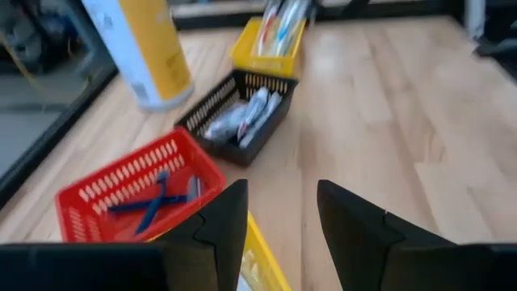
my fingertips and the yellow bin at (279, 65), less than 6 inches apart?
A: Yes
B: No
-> B
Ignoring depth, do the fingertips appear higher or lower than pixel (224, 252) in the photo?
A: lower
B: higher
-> B
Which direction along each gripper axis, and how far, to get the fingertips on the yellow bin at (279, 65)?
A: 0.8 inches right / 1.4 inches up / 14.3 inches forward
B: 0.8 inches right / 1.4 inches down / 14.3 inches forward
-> A
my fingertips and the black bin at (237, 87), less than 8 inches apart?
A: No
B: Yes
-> A
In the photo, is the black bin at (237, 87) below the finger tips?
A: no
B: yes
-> A
